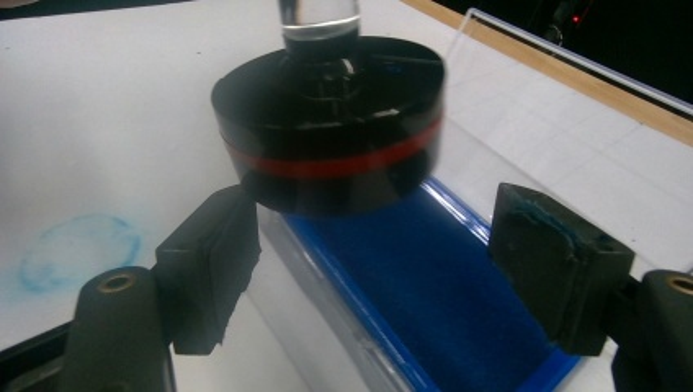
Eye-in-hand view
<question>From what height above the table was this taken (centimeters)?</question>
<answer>About 14.8 centimetres</answer>
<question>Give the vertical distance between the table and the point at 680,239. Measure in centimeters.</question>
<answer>About 0.0 centimetres</answer>
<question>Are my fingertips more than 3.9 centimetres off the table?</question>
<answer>Yes</answer>
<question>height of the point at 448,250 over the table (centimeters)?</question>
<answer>About 1.5 centimetres</answer>
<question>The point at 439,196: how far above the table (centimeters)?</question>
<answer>About 1.7 centimetres</answer>
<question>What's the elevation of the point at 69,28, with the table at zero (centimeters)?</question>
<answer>About 0.0 centimetres</answer>
